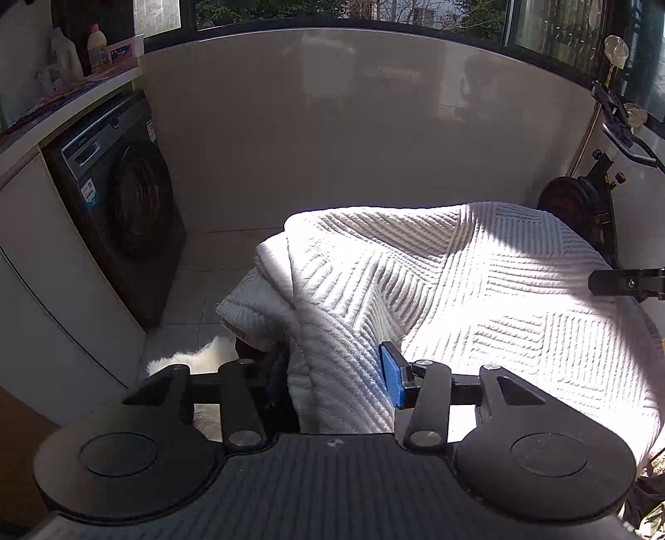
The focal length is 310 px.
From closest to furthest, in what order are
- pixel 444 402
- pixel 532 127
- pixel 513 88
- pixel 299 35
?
1. pixel 444 402
2. pixel 299 35
3. pixel 513 88
4. pixel 532 127

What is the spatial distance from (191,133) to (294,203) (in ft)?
2.07

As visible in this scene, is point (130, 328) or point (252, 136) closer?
point (130, 328)

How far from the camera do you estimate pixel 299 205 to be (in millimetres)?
1564

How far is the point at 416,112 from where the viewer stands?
3.990 feet

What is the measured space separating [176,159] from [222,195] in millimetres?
308

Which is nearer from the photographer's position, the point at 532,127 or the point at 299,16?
the point at 299,16

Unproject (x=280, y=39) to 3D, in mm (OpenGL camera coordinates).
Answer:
(-210, 940, -963)

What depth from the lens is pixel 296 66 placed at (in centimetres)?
105.4

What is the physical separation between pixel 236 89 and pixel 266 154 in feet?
1.14

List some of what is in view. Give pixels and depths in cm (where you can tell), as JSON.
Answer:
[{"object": "exercise bike", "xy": [582, 199], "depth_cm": 106.3}, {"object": "white ribbed knit garment", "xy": [478, 282]}]

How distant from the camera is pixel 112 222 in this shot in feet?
2.72

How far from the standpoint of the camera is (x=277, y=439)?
0.06m

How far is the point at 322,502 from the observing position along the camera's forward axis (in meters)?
0.04

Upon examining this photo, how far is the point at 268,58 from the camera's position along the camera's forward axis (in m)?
1.02

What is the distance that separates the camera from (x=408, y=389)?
0.334 ft

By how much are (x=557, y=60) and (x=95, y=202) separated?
6.732 feet

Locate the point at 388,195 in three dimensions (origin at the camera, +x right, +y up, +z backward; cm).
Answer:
(28.2, 41.3, -154.7)
